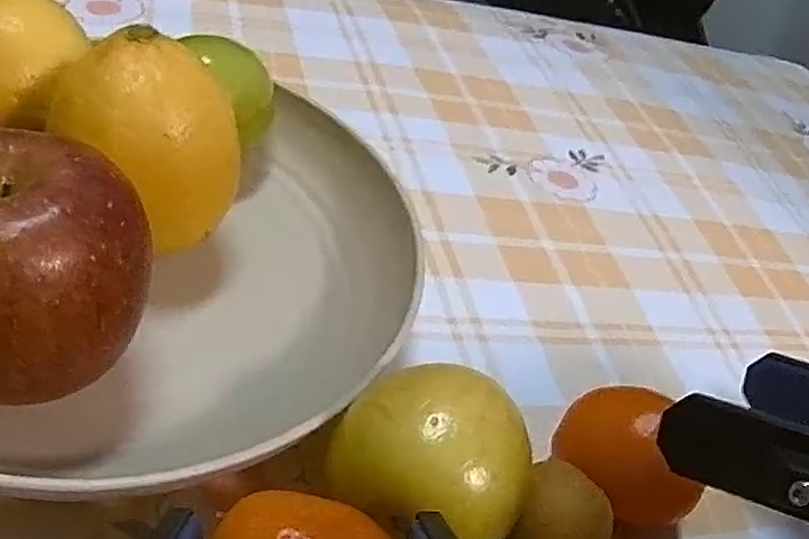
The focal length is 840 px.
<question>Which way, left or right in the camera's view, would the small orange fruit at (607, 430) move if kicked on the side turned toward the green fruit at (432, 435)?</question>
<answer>right</answer>
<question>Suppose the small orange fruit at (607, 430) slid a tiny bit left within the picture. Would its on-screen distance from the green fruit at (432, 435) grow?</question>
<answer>no</answer>
